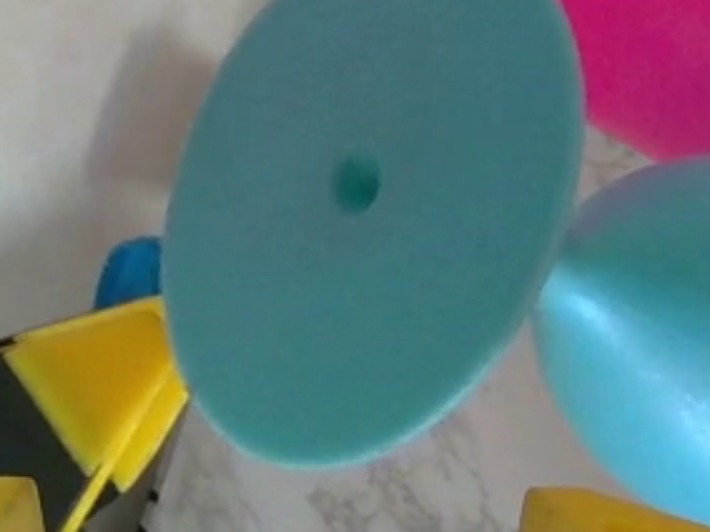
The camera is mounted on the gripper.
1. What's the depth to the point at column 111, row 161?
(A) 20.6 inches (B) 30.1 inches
B
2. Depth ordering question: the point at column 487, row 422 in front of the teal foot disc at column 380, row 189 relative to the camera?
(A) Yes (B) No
B
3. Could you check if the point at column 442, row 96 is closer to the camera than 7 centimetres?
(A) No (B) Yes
A
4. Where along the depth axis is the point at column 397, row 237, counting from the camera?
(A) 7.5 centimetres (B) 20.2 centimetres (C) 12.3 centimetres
C
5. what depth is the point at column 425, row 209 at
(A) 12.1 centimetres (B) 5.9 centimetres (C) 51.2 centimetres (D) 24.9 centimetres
A
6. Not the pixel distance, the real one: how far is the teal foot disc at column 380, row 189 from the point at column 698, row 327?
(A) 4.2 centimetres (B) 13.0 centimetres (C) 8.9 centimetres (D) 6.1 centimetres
D
